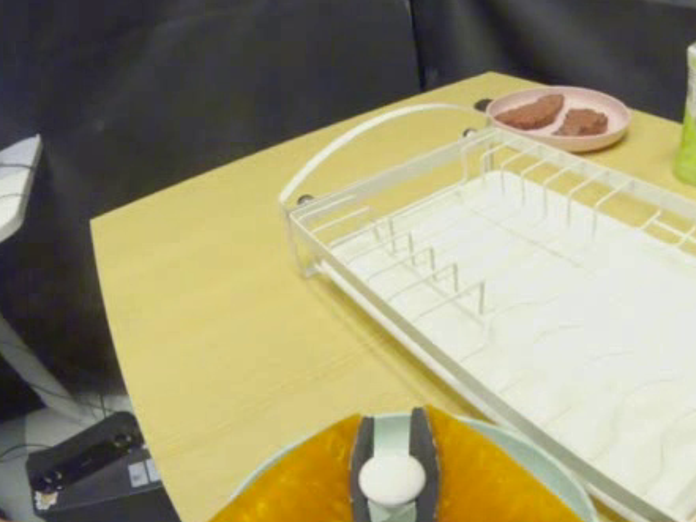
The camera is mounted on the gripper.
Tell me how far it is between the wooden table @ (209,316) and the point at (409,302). ~17.1 cm
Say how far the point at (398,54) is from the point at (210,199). ~63.7 cm
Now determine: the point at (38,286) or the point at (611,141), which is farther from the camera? The point at (38,286)
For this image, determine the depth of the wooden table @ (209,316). ~42.5 cm
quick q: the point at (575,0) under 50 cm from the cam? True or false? False
